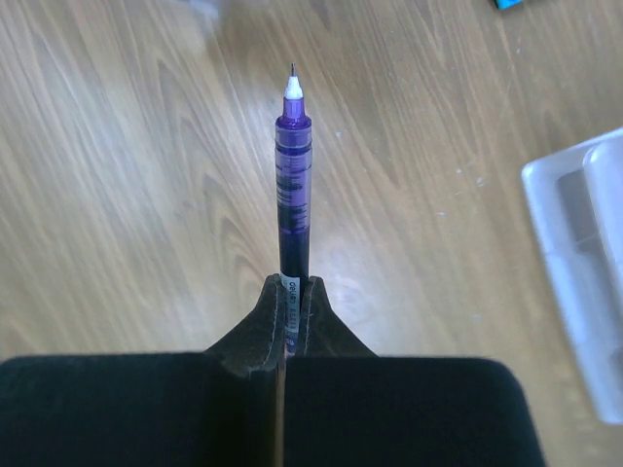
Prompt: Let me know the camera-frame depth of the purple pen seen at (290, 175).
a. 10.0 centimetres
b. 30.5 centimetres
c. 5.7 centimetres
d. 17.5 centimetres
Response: a

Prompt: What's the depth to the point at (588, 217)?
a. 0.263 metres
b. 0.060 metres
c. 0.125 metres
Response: a

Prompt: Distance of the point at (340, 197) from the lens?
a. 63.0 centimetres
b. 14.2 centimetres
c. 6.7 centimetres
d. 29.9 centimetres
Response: d

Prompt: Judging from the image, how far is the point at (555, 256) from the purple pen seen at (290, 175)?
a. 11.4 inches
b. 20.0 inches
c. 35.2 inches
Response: a

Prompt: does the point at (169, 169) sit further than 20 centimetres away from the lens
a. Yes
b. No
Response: a

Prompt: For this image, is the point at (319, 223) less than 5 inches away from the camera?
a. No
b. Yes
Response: a

